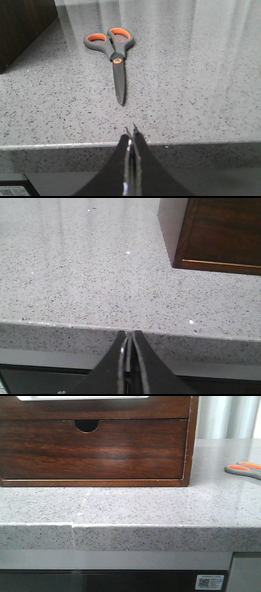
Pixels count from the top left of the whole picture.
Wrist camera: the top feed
The lateral move that lines the hand up with the box at pixel 20,24 is 172 mm left.
Right now, the scissors at pixel 116,53 is 190 mm from the gripper tips.
Pointing the TCP at the box at pixel 20,24 means moving it in the image up.
